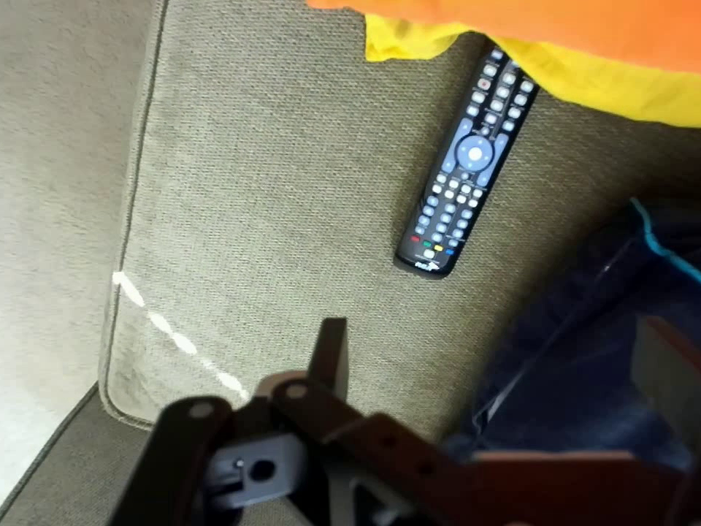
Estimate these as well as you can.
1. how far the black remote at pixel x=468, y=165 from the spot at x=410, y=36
Approximately 9.9 centimetres.
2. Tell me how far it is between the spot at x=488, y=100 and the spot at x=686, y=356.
Approximately 27.6 centimetres.
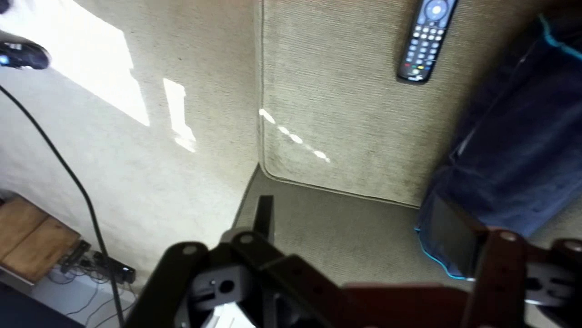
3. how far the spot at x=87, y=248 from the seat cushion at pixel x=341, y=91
Approximately 265.8 centimetres.
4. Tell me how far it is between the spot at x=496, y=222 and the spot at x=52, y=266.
Approximately 272.1 centimetres.
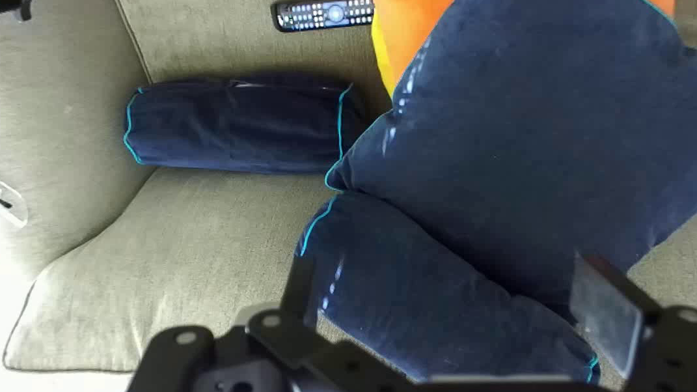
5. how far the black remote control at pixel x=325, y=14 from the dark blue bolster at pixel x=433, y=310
Approximately 53.1 centimetres.
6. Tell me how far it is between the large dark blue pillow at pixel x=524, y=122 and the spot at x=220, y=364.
Approximately 49.3 centimetres.
